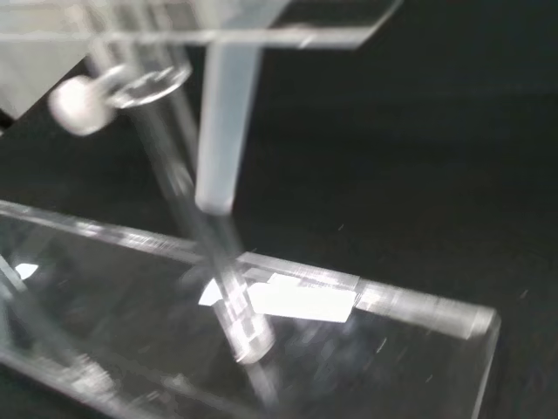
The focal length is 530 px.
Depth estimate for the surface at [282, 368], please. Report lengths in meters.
approx. 0.246 m

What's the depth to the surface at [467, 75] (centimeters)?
approx. 39.6 cm

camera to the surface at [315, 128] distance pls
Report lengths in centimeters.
approx. 39.1 cm

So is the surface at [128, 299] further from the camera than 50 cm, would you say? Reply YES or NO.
NO

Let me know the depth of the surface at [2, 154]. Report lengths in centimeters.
approx. 47.1 cm

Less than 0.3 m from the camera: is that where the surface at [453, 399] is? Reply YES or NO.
YES

